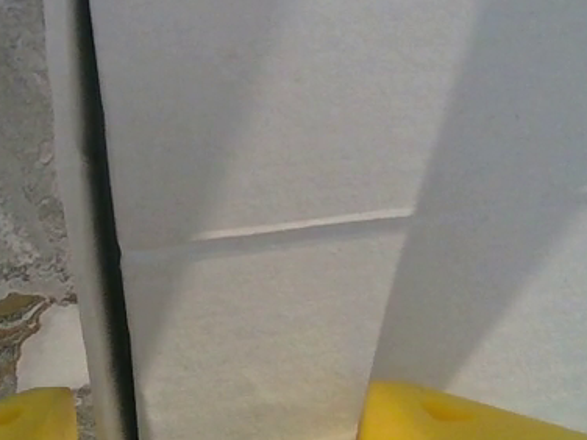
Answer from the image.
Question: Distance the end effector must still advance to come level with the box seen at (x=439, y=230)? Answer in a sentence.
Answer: The fingertips would come level with the box seen at (x=439, y=230) after a forward move of 1.5 centimetres.

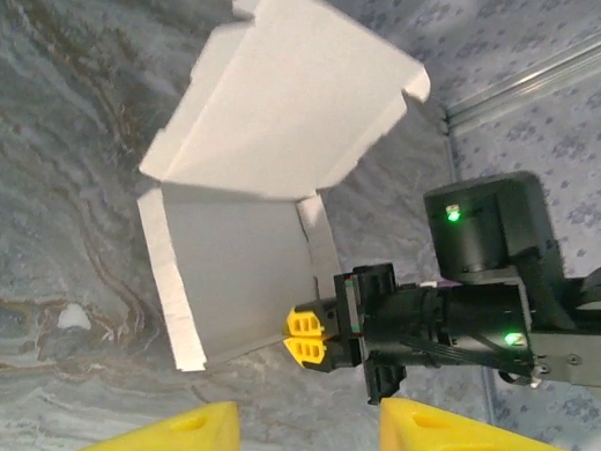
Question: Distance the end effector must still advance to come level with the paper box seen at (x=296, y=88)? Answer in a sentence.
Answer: The fingertips would come level with the paper box seen at (x=296, y=88) after a forward move of 25.1 centimetres.

